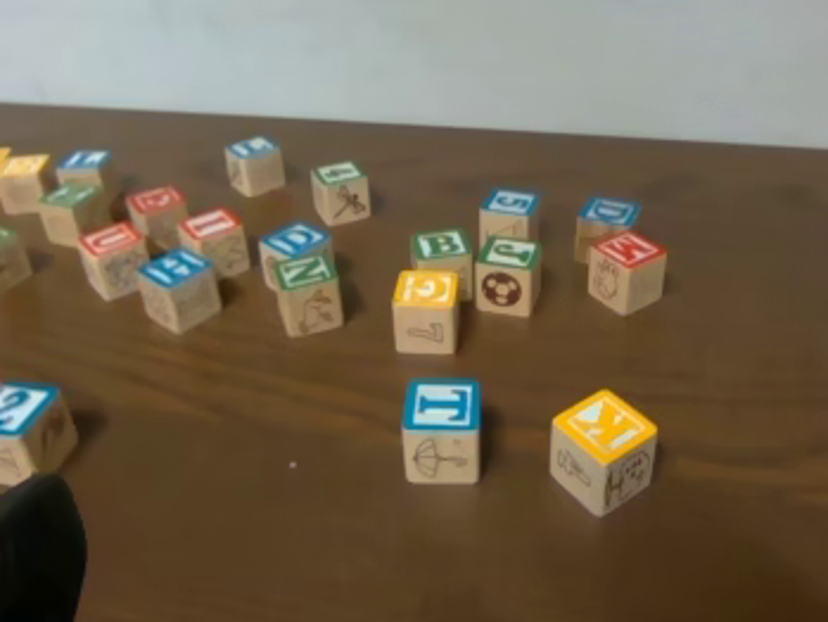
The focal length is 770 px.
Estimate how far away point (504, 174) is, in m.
0.556
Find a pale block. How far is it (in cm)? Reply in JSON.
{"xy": [17, 433], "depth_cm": 30.4}
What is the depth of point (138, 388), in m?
0.371
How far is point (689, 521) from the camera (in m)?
0.294
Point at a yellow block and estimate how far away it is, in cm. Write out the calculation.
Location: (603, 423)
Endpoints: (583, 402), (630, 449)
Apparent span = √((630 − 583)² + (449 − 402)²) = 66 px
True span ≈ 2.6 cm
Distance from the camera = focal length × true span / apparent span = 770 × 2.6 / 66 = 30.3 cm
